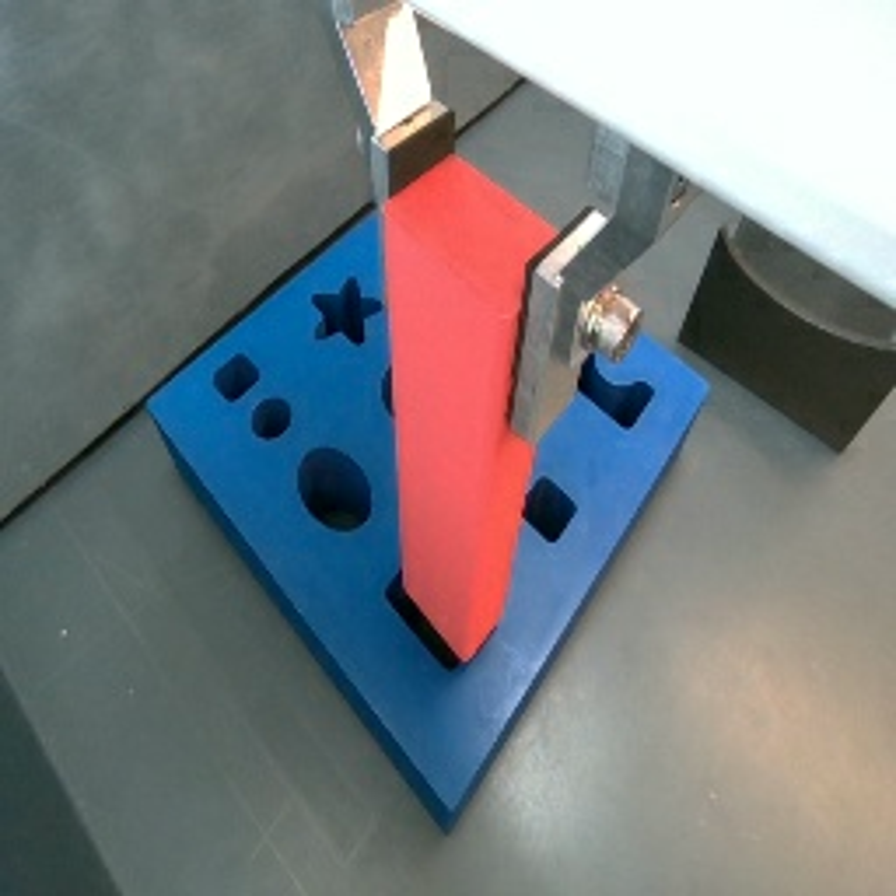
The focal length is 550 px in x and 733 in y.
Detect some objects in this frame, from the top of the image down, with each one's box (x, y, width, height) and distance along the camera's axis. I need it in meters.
blue shape sorter board: [150, 214, 557, 616], 0.324 m
black curved block: [679, 231, 217, 221], 0.345 m

